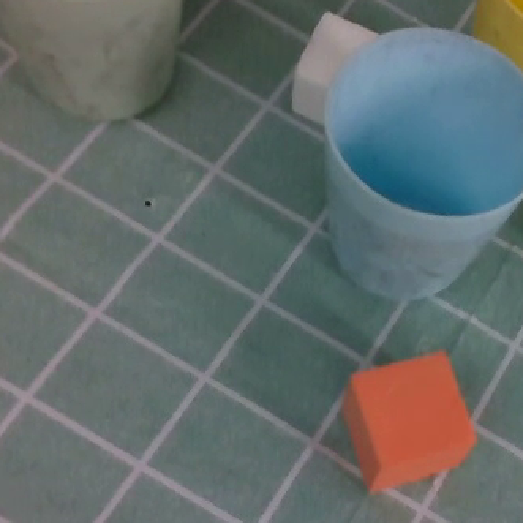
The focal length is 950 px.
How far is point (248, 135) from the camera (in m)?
0.415
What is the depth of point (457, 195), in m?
0.399
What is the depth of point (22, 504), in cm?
33.9
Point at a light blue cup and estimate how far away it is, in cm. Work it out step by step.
Position in the image: (436, 122)
Edge pixels: (437, 30), (437, 291)
Span in pixels = 291 − 30 = 261 px
Actual span ≈ 9.9 cm
Depth = focal length × actual span ÷ span in pixels = 950 × 9.9 ÷ 261 = 36.0 cm
